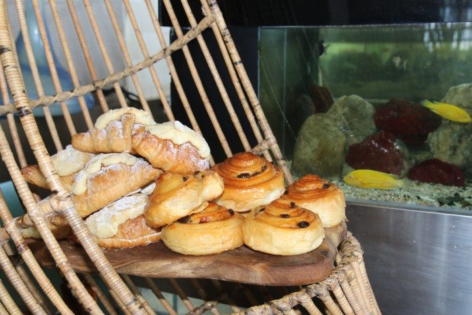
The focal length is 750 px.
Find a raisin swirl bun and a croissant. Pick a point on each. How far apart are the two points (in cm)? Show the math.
Raisin swirl bun: at (282, 229), depth ≈ 82.5 cm
Croissant: at (109, 180), depth ≈ 88.5 cm
Gap in the image plane ≈ 20.7 cm
Depth gap = 88.5 − 82.5 = 6.0 cm
Total distance = √(gap in the image plane² + depth gap²) = √(20.7² + 6.0²) = 21.6 cm
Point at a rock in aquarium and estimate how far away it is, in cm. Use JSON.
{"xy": [406, 120], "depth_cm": 149.2}
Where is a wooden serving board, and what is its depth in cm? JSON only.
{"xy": [212, 265], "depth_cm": 82.6}
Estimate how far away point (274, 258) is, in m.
0.83
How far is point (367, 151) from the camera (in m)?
1.55
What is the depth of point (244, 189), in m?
0.92
